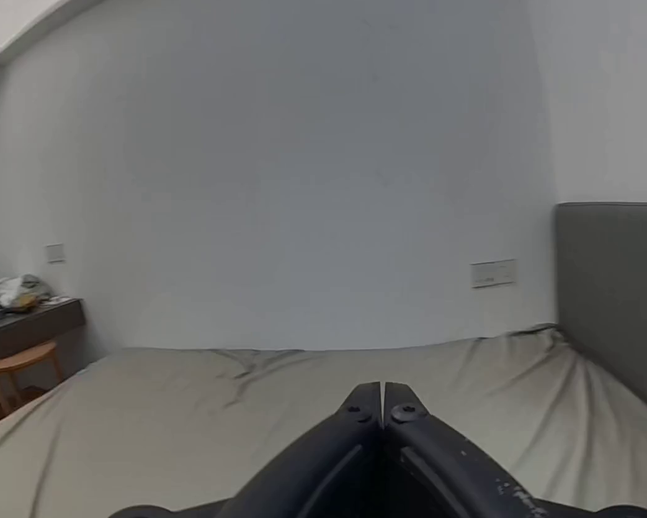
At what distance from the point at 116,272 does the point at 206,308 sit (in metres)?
0.54

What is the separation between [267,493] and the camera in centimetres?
6.1

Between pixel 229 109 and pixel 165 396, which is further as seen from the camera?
pixel 229 109

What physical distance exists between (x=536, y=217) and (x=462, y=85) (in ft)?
1.88

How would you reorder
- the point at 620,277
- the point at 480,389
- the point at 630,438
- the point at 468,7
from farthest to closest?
the point at 468,7 > the point at 480,389 > the point at 620,277 > the point at 630,438

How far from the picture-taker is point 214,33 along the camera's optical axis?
1296 mm

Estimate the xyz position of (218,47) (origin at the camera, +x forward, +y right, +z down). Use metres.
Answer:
(1.302, -0.488, -0.880)

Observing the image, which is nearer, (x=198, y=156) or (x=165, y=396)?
(x=165, y=396)

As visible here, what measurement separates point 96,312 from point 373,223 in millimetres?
1496

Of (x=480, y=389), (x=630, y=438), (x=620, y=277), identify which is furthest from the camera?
(x=480, y=389)

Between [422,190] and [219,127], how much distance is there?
2.799 ft

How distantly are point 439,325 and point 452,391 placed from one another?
14.93 inches

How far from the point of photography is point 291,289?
1.38 meters

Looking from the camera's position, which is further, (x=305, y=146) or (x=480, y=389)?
(x=305, y=146)

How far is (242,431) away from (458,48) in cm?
147.1

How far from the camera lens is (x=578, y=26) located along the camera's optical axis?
71.9 centimetres

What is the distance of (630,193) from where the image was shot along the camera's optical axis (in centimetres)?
66.8

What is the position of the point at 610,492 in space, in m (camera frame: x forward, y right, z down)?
(0.397, 0.485, 0.447)

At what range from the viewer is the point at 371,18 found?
3.791 feet

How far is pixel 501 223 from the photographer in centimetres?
116.8

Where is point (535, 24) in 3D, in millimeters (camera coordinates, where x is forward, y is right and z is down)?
(988, 788, -918)

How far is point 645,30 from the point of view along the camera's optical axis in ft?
1.46

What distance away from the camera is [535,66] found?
104.6 centimetres
